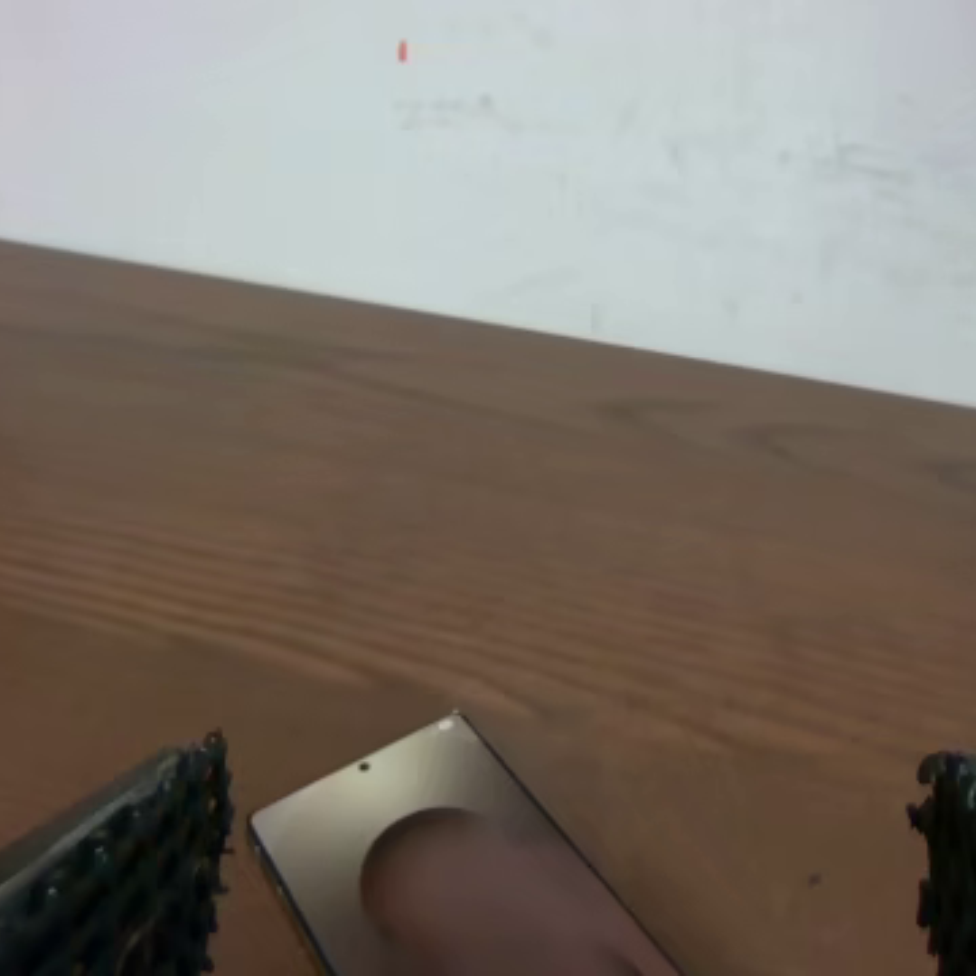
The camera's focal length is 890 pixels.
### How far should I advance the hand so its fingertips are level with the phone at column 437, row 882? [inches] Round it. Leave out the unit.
4

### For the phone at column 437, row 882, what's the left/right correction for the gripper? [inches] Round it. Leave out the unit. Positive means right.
-2

